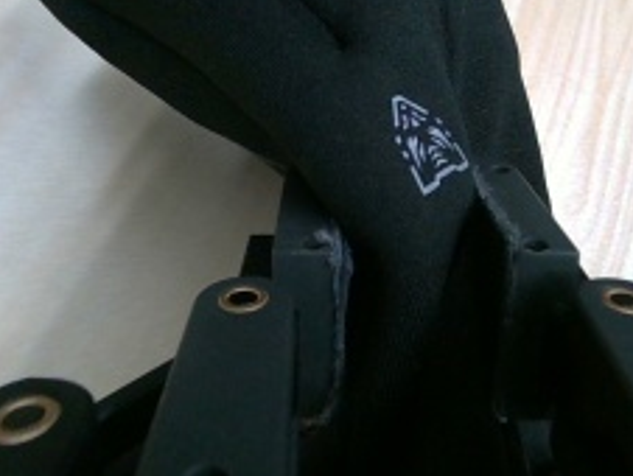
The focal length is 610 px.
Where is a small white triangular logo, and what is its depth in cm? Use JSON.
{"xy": [429, 144], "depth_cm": 8.8}
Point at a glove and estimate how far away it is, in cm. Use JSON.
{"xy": [312, 26], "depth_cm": 8.9}
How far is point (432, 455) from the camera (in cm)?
8.9
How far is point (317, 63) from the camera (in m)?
0.086
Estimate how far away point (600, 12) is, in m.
0.234
